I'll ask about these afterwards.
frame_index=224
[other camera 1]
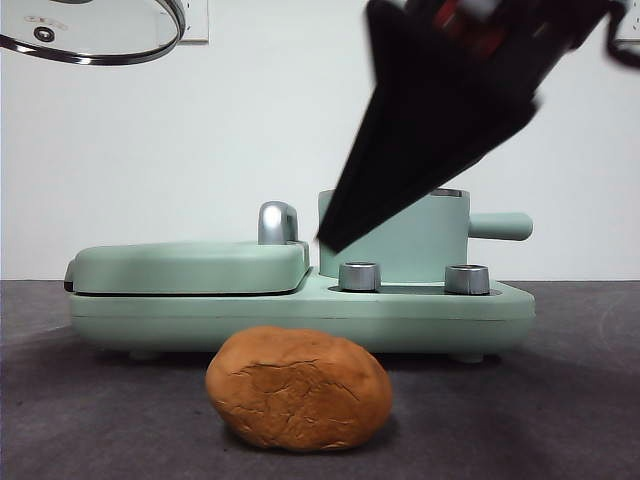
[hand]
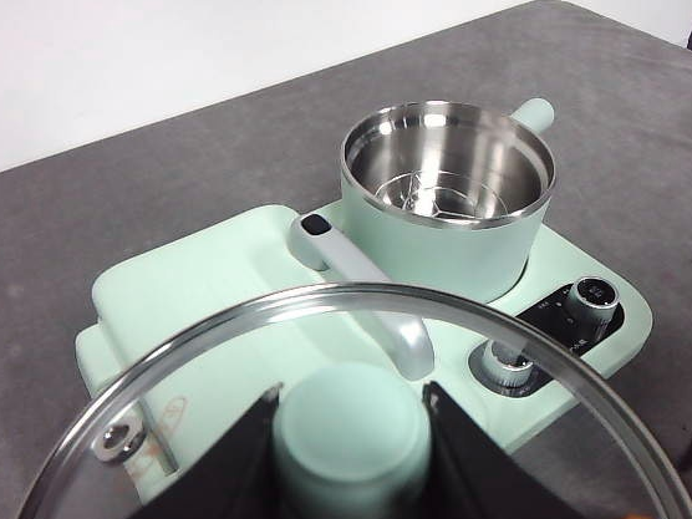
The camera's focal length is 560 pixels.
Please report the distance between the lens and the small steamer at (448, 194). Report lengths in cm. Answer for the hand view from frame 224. Depth: 48.7 centimetres.
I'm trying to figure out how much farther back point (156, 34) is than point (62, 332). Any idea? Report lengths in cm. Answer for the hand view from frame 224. 18.0 centimetres behind.
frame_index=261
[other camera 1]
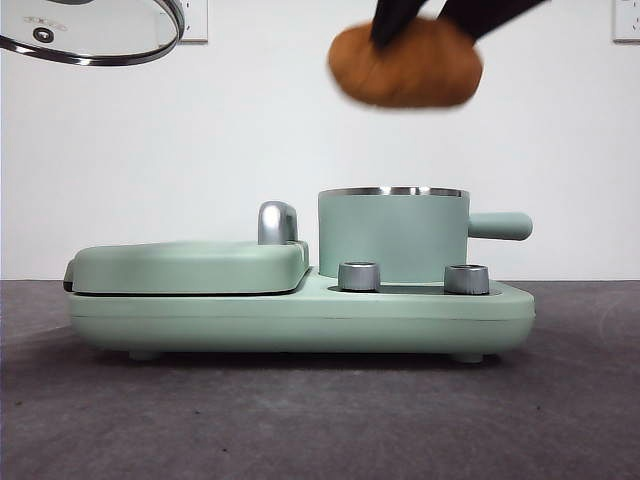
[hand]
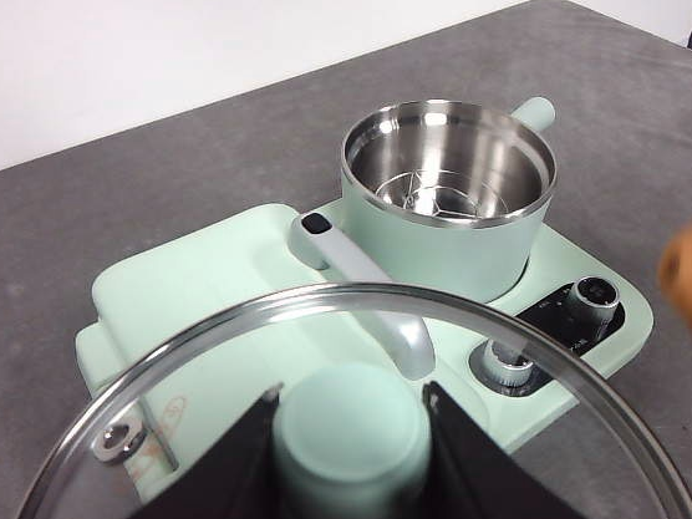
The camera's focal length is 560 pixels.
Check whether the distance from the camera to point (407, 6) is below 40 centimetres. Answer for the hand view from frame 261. No
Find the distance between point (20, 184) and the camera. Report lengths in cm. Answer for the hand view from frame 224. I'd say 62.7 centimetres.
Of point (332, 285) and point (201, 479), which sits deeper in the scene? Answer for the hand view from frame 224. My answer is point (332, 285).
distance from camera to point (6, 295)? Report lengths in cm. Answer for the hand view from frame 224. Roughly 51.0 centimetres from the viewpoint.
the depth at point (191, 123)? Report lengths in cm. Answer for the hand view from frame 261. Roughly 71.6 centimetres from the viewpoint.
